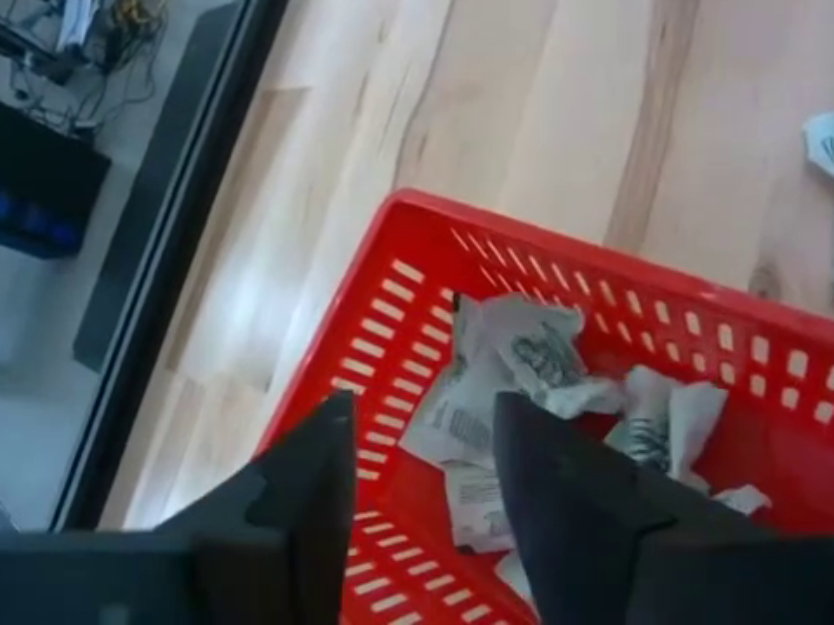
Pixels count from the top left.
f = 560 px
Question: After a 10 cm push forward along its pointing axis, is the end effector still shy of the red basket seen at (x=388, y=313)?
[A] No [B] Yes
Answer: [A]

